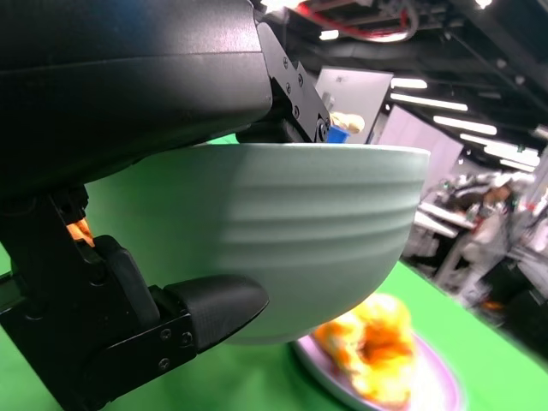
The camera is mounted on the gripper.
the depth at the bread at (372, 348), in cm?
31.4cm.
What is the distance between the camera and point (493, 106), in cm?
About 542.4cm from the camera.
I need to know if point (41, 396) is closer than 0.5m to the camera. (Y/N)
Y
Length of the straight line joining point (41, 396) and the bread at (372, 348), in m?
roughly 0.259m
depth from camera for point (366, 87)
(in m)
1.433m, roughly.
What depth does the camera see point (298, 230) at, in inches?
The camera is 4.3in from point (298, 230).
